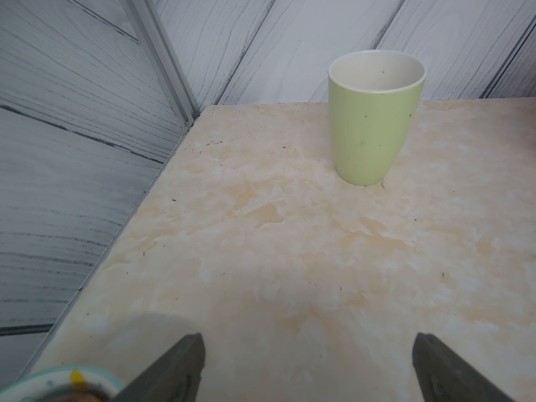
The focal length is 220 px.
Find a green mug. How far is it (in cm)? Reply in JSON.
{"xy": [377, 80], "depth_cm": 21.5}
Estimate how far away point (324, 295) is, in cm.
17.8
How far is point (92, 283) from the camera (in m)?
0.198
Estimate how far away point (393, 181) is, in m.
0.245
